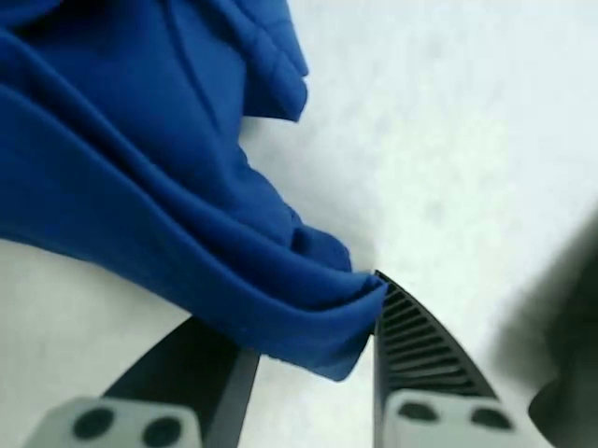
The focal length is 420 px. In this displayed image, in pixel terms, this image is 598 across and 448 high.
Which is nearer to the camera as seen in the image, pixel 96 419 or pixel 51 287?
pixel 96 419

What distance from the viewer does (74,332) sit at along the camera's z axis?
0.12 m

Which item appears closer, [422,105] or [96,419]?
[96,419]

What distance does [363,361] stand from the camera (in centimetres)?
12.5

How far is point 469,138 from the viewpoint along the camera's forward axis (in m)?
0.12

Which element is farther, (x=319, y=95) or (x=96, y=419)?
(x=319, y=95)

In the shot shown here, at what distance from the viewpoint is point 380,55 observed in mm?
111

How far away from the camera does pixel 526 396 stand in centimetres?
13.1

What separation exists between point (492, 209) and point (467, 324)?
3.5cm

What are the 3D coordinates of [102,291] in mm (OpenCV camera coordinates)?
(-53, 20, 117)

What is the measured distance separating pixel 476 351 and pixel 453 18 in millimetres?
94

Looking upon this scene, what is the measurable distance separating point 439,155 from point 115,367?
0.11m

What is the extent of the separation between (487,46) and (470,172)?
33 mm

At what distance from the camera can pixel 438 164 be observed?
11.6 centimetres

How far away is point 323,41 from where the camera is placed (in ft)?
0.36

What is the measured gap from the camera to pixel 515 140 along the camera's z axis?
11.7cm

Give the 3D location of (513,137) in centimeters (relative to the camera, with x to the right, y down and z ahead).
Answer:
(6.0, -2.2, 11.7)

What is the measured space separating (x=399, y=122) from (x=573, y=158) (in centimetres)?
5.1

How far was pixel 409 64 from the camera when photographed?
0.11 m

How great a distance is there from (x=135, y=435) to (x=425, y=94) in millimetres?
101

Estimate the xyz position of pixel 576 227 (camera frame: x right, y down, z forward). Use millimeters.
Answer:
(81, 3, 122)
